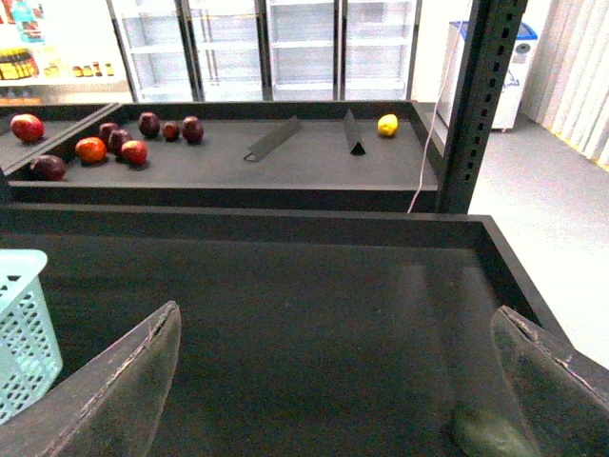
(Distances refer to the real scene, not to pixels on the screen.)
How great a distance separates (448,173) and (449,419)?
1.566ft

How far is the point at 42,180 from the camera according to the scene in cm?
105.3

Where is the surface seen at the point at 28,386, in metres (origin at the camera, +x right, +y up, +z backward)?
(-0.361, -0.200, -0.489)

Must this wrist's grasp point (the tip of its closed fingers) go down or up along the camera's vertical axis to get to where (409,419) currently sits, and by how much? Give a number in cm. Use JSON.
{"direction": "down", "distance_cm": 21.6}

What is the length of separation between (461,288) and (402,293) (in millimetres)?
112

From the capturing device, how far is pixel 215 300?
67.0cm

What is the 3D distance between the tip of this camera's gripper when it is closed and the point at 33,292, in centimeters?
49.4

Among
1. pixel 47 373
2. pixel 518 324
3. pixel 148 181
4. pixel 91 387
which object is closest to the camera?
pixel 91 387

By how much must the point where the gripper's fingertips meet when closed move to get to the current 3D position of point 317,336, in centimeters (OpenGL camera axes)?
(1.2, -14.1, -50.0)

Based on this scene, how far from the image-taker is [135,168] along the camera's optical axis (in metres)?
1.144

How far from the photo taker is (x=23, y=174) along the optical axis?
3.389 feet

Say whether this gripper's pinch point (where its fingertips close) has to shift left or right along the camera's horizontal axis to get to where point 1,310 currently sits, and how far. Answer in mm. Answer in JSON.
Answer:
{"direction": "left", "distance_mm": 339}

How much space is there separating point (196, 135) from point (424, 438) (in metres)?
1.166

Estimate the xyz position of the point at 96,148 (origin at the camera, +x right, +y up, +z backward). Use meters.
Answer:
(-0.655, 0.268, -1.185)

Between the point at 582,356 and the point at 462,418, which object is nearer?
the point at 582,356

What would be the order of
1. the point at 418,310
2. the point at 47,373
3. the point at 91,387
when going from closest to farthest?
1. the point at 91,387
2. the point at 47,373
3. the point at 418,310

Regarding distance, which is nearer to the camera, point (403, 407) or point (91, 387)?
point (91, 387)

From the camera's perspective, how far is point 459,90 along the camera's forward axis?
68.8 centimetres

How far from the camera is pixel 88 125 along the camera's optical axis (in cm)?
131.0

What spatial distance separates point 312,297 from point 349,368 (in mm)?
159

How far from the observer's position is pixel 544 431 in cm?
8.2

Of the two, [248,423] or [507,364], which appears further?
[248,423]

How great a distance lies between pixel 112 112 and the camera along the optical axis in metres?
1.435

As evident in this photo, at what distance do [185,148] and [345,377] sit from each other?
101.0cm

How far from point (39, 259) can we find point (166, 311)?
0.472 metres

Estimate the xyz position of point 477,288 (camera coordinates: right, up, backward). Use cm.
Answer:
(31.4, -10.2, -68.8)

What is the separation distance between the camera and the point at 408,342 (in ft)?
1.934
